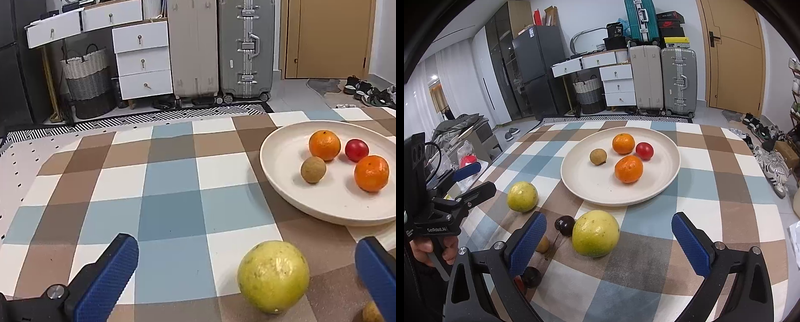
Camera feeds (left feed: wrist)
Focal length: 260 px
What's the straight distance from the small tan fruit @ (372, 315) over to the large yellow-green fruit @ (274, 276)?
about 0.08 metres
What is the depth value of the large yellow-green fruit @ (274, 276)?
about 0.14 metres
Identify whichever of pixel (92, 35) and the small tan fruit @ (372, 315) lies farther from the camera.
pixel (92, 35)
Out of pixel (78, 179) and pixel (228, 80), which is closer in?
pixel (78, 179)
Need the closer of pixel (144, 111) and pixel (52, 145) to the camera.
pixel (52, 145)
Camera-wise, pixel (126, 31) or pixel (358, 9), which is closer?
pixel (126, 31)
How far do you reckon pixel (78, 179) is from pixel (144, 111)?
about 1.43 metres
